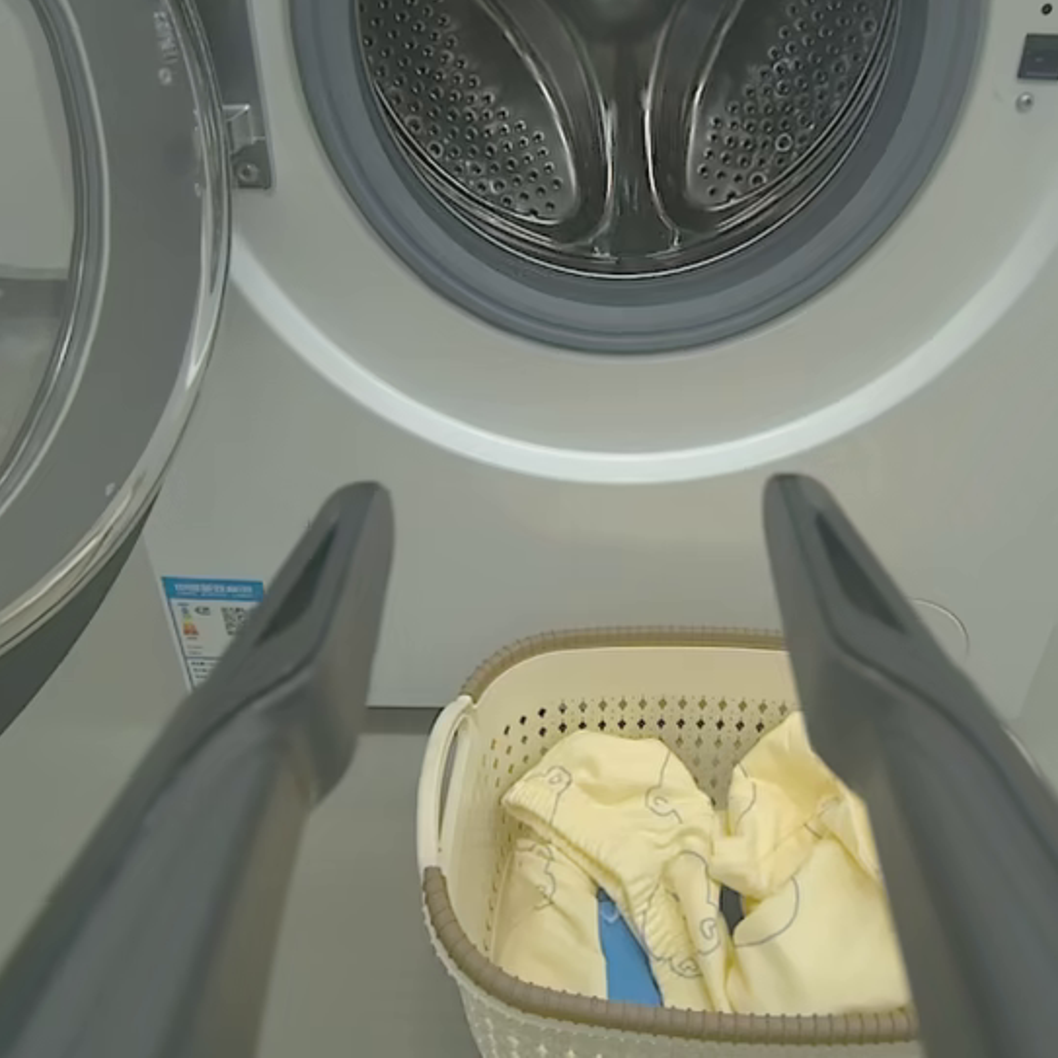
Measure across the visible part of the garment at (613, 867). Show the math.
Physical size ≈ 10.6 cm
Edges: (511, 859), (707, 876)
Size in pixels = sqrt((707 - 511)^2 + (876 - 859)^2) = 197 px
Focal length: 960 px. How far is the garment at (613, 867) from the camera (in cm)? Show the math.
Depth = focal length * physical size / size in pixels = 960 * 10.6 / 197 = 51.7 cm
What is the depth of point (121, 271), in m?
0.359
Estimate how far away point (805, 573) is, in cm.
9.2
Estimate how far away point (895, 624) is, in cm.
8.5
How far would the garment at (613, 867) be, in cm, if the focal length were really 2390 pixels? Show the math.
Depth = focal length * physical size / size in pixels = 2390 * 10.6 / 197 = 128.6 cm
